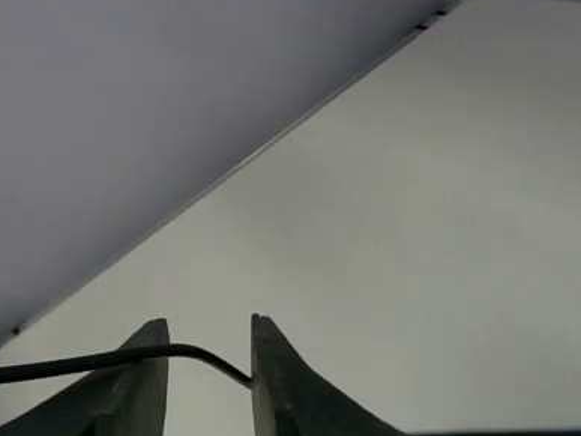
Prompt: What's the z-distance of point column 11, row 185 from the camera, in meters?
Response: 0.616

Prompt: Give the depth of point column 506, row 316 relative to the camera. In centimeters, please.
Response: 38.0

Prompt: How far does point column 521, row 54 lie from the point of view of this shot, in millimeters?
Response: 581

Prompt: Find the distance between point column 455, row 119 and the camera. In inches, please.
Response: 21.8

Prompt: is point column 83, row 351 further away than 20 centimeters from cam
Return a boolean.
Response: true

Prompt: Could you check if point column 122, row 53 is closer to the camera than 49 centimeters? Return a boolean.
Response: false

